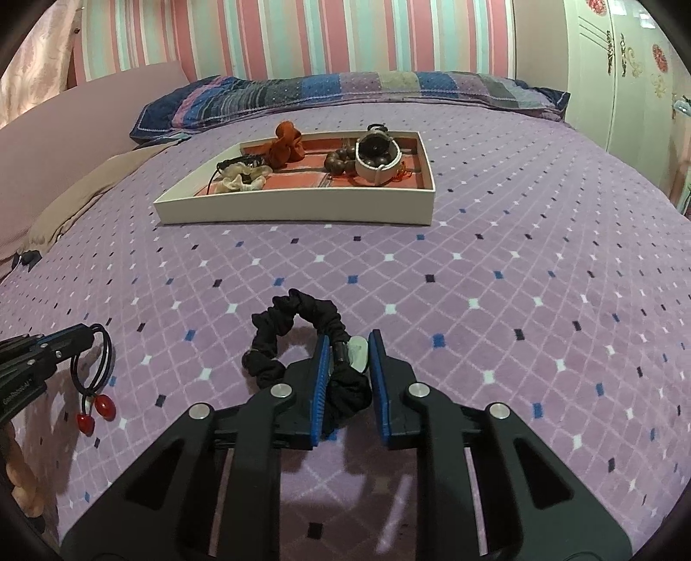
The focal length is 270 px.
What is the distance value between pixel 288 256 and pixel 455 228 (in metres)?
0.148

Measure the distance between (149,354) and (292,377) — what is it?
5.40 inches

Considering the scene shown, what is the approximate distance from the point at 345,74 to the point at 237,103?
1.617 ft

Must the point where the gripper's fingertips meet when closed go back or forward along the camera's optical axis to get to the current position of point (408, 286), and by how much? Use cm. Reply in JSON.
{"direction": "forward", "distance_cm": 4.5}

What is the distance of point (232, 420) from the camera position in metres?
0.065

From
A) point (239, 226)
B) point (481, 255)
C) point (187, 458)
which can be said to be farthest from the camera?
point (239, 226)

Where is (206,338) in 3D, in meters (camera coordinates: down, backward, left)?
(0.042, -0.156, 0.091)

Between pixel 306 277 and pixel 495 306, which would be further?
pixel 306 277

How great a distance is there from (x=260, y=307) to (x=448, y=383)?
0.126m

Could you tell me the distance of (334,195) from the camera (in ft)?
0.744

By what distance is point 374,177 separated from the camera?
0.289m

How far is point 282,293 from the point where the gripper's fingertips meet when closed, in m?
0.072

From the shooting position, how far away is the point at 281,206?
24.4cm

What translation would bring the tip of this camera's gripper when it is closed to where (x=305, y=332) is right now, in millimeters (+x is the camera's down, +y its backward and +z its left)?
(-2, -25, 24)

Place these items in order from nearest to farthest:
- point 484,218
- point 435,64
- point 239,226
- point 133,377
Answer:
1. point 133,377
2. point 484,218
3. point 239,226
4. point 435,64

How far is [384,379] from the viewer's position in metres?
0.080

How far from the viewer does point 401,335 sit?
147 mm

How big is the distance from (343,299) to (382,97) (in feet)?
3.390

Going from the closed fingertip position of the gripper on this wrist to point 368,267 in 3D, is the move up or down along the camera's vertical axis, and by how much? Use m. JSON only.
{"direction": "up", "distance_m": 0.042}

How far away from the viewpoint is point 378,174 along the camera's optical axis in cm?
28.0

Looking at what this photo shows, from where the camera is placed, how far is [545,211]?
243 millimetres

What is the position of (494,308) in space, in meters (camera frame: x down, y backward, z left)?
(0.022, -0.152, -0.096)

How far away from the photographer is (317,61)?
4.190 feet

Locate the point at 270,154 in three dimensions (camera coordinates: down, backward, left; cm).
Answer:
(-18.1, -36.3, 11.2)

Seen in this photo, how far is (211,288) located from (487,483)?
207 mm

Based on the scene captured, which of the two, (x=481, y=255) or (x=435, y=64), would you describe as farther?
(x=435, y=64)
